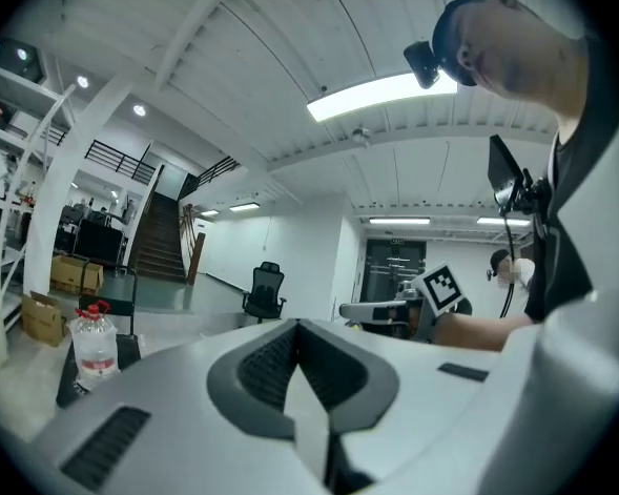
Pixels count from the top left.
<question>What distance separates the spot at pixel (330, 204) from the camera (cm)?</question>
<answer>325.2 centimetres.</answer>
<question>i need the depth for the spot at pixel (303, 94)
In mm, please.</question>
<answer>1247 millimetres.</answer>
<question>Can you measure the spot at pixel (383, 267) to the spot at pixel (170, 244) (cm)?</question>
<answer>645.3 centimetres.</answer>
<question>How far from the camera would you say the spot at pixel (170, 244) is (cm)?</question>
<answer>358.8 centimetres.</answer>
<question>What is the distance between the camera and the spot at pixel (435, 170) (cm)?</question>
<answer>192.8 centimetres.</answer>
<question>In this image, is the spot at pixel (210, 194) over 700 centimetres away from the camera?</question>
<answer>Nope.</answer>
